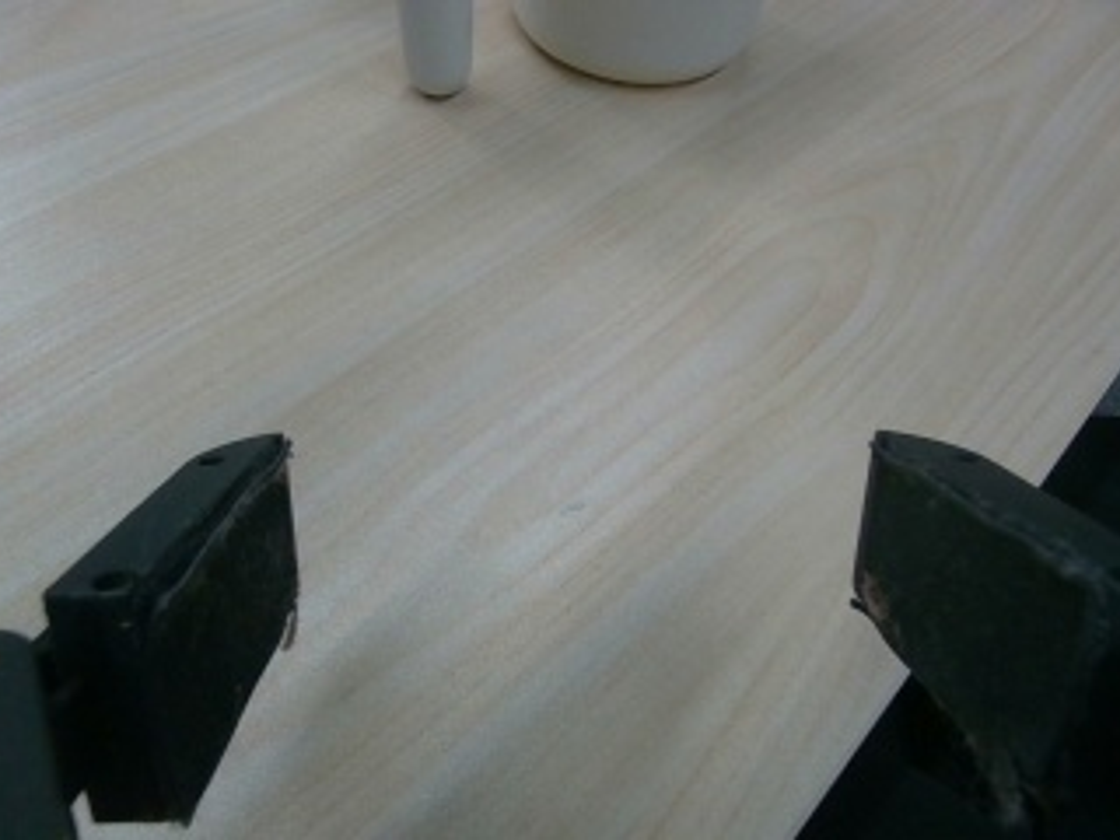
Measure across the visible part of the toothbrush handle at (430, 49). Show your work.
True span ~ 1.6 cm
Edge pixels: (404, 49), (470, 49)
Span in pixels = 470 - 404 = 66 px
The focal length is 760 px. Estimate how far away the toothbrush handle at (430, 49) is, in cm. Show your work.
Distance from the camera = focal length * true span / span in pixels = 760 * 1.6 / 66 = 18.4 cm
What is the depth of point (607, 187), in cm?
18.6
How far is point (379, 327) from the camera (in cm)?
15.8
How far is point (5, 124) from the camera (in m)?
0.184
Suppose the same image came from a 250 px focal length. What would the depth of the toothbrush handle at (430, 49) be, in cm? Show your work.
Distance from the camera = focal length * true span / span in pixels = 250 * 1.6 / 66 = 6.1 cm
